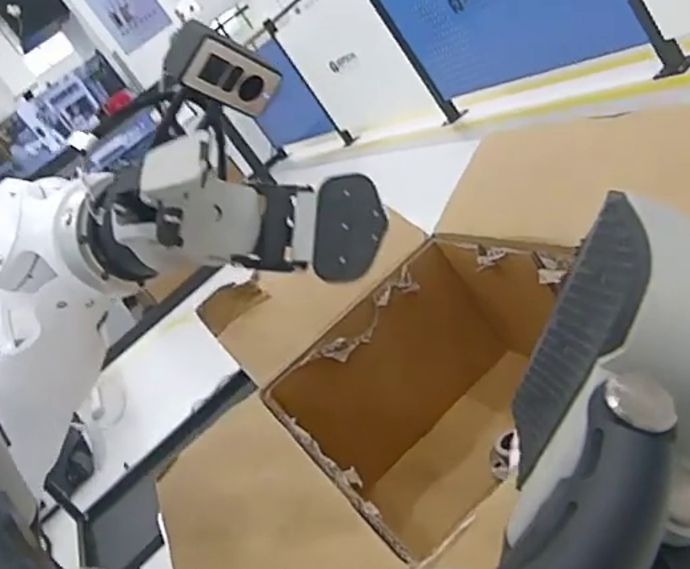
Which is more close to camera, point x=388, y=64 or the box near x=396, y=400? The box near x=396, y=400.
Which is more close to camera, point x=336, y=191 or point x=301, y=515? Point x=336, y=191.
Which is more close to camera, point x=570, y=19 or point x=528, y=223? Point x=528, y=223.
Which is more close to camera, point x=348, y=203 or point x=549, y=75? Point x=348, y=203.
